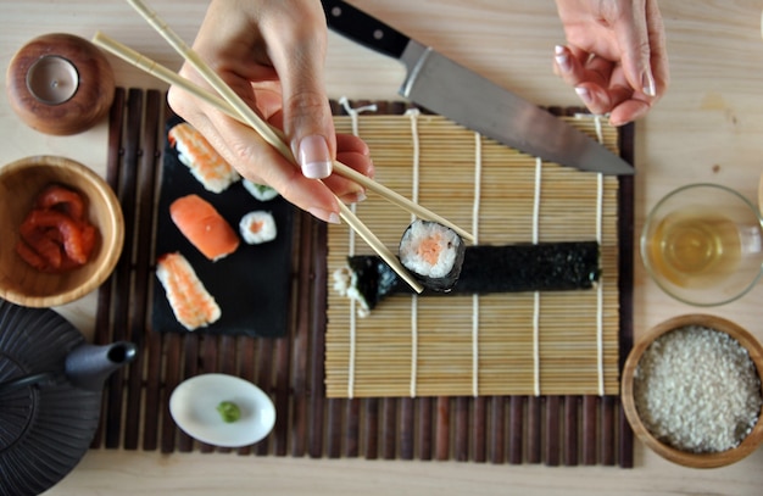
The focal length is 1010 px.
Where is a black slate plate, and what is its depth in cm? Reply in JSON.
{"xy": [234, 273], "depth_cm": 77.4}
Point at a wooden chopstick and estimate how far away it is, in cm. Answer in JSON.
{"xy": [232, 112], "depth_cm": 56.3}
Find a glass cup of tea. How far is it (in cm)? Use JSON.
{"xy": [703, 244], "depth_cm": 78.0}
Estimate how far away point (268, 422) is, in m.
0.764
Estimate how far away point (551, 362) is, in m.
0.779
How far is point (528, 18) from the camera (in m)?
0.794
